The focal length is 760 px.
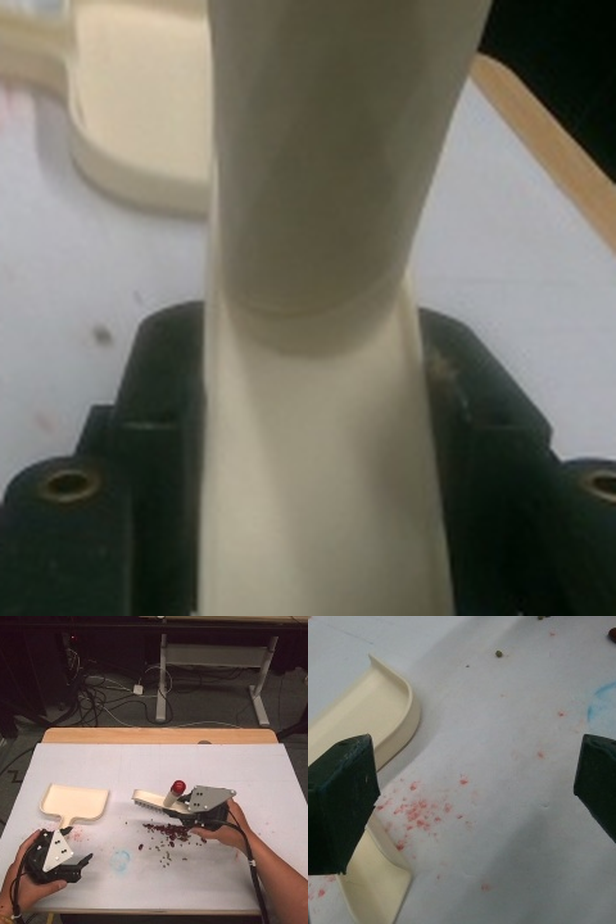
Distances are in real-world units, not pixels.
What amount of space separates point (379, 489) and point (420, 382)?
0.016 m

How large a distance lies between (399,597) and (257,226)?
0.044 meters

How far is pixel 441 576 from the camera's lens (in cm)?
7.6

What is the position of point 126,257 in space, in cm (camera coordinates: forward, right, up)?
(26.7, -6.6, 1.8)

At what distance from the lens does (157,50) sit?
0.377 meters

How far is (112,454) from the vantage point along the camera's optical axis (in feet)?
0.253

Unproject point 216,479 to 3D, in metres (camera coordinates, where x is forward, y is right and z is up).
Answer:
(0.082, -0.010, -0.019)

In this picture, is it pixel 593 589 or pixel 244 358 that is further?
pixel 244 358

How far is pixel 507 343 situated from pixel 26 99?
226mm

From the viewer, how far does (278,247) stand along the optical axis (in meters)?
0.090

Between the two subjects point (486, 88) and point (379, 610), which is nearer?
point (379, 610)

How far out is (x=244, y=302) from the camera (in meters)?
0.099

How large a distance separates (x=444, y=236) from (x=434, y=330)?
26.9 centimetres

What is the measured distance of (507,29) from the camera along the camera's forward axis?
57.76 inches

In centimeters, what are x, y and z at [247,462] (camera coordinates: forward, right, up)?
(8.4, -0.7, -1.7)

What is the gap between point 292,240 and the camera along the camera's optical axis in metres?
0.089

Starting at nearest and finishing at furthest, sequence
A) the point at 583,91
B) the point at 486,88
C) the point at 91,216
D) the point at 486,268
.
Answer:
the point at 91,216 → the point at 486,268 → the point at 486,88 → the point at 583,91

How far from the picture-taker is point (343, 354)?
0.095 meters

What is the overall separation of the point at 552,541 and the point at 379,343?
0.034 meters

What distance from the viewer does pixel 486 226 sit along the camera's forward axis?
386 millimetres

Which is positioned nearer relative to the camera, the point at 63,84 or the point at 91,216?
the point at 91,216

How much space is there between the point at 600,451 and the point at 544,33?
4.194 ft

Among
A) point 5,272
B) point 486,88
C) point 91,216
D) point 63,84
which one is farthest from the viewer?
point 486,88
